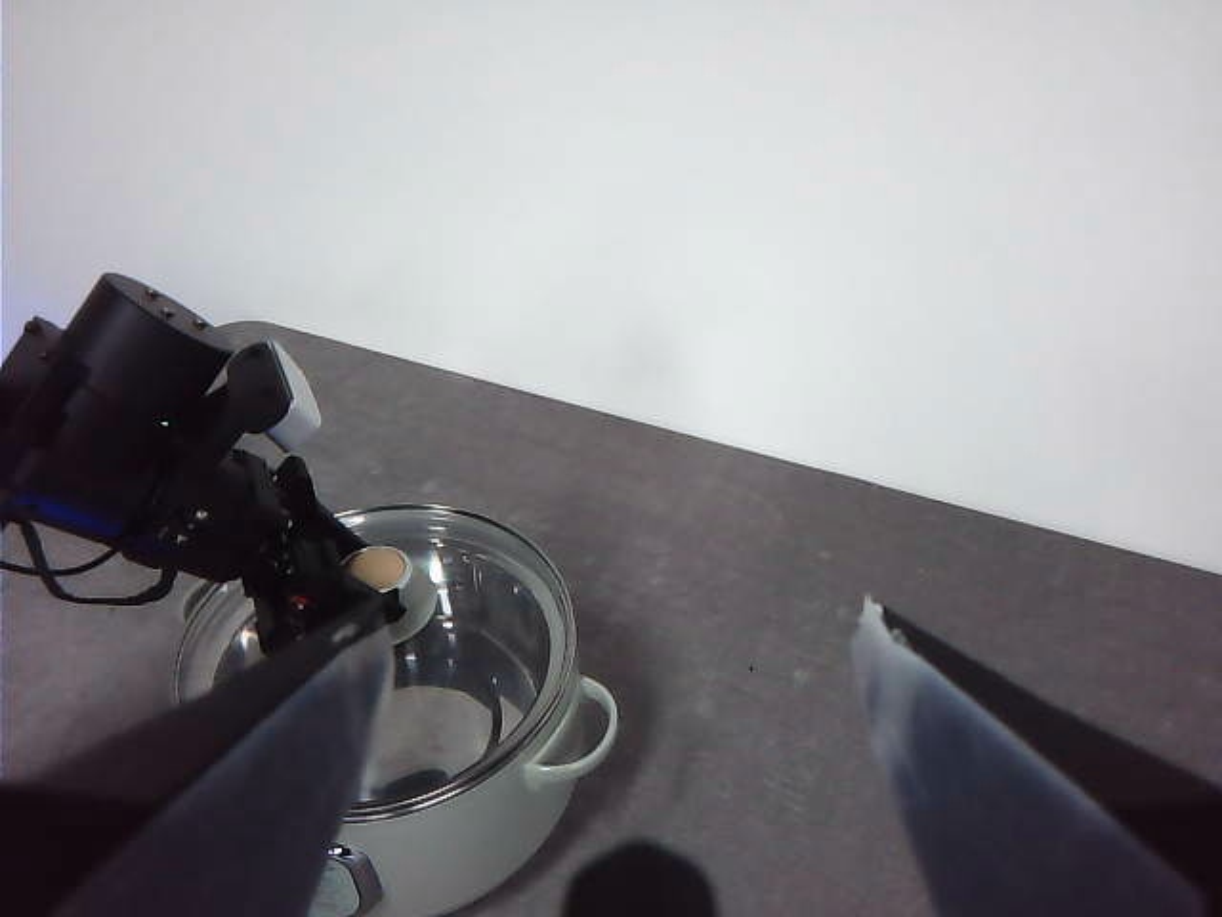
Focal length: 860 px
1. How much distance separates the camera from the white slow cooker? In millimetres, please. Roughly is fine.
It's roughly 599mm from the lens.
